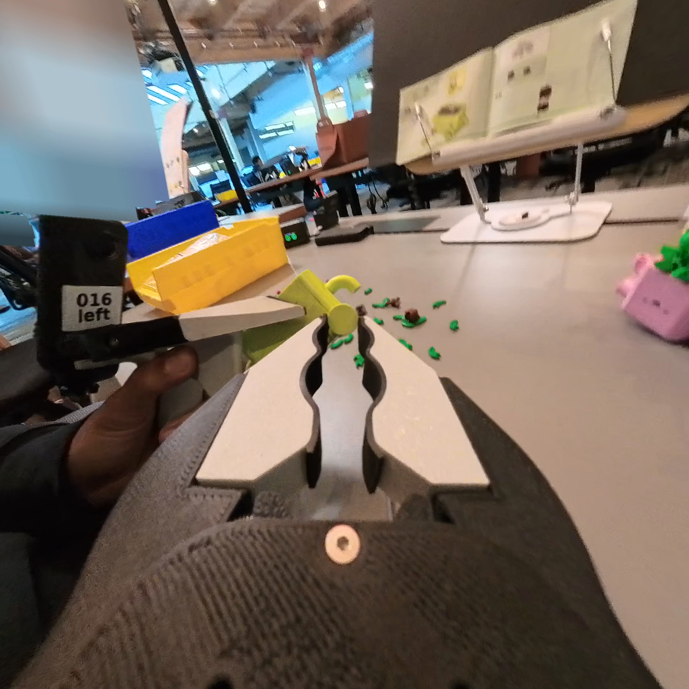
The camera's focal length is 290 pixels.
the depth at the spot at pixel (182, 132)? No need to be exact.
119 cm.
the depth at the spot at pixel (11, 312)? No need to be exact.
413 cm.
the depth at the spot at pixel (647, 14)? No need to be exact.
29 cm.
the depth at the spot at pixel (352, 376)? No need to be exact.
29 cm.
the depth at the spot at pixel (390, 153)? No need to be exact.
49 cm.
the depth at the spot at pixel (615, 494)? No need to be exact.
15 cm.
